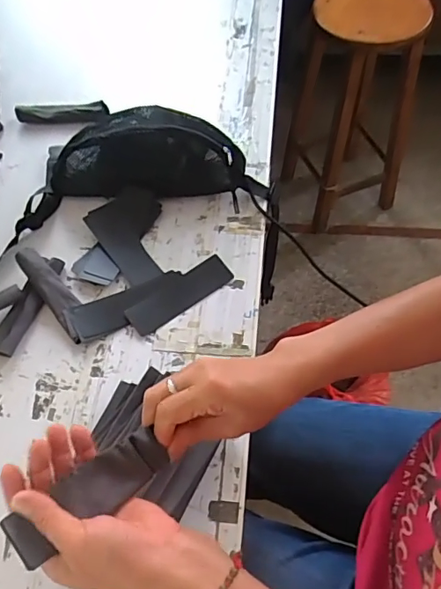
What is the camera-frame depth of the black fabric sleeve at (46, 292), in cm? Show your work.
Opposite edges: (15, 253), (79, 338)
Real span parallel to the image plane ≈ 14.0 cm
Apparent span = √((79 − 15)² + (338 − 253)²) = 106 px
Focal length ≈ 500 px
Depth = focal length × real span / apparent span = 500 × 14.0 / 106 = 66.0 cm
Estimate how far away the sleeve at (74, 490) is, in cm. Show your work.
Opposite edges: (12, 548), (162, 444)
Real span parallel to the image plane ≈ 13.8 cm
Apparent span = √((162 − 12)² + (548 − 444)²) = 183 px
Depth = focal length × real span / apparent span = 500 × 13.8 / 183 = 37.7 cm
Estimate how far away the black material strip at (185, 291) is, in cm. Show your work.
Opposite edges: (129, 323), (222, 262)
Real span parallel to the image plane ≈ 14.8 cm
Apparent span = √((222 − 129)² + (323 − 262)²) = 111 px
Depth = focal length × real span / apparent span = 500 × 14.8 / 111 = 66.7 cm
